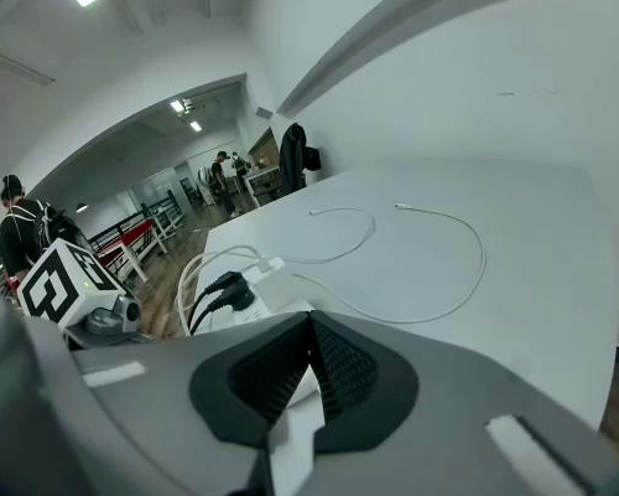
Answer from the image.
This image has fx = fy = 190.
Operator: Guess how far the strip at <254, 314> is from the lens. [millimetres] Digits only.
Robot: 243
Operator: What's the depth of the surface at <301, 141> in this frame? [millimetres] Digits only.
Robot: 1575
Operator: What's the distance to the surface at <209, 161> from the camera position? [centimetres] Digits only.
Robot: 523.4
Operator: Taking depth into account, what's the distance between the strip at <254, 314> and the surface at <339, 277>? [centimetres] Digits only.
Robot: 13.9
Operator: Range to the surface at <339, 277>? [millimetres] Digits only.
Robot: 295
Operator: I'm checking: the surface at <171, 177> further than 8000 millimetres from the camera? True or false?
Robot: False
